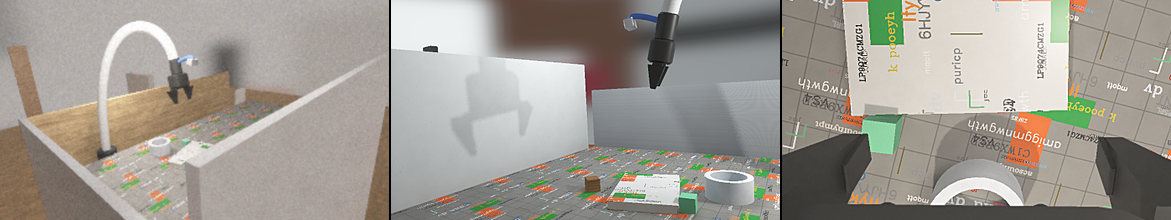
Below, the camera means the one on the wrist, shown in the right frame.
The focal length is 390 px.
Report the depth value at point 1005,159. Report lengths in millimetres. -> roughly 422 mm
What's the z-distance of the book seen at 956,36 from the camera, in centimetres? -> roughly 37.1 cm
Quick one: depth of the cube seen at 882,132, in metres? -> roughly 0.384 m
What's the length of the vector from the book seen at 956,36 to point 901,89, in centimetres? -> roughly 7.5 cm
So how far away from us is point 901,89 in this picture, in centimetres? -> roughly 38.6 cm
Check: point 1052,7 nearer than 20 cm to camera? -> no
